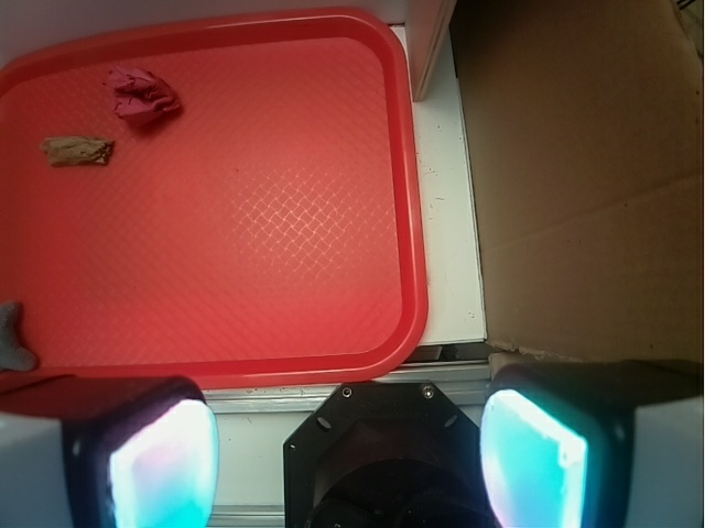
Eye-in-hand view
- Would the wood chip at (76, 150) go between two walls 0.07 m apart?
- Yes.
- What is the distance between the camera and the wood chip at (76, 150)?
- Roughly 13.0 in from the viewpoint.
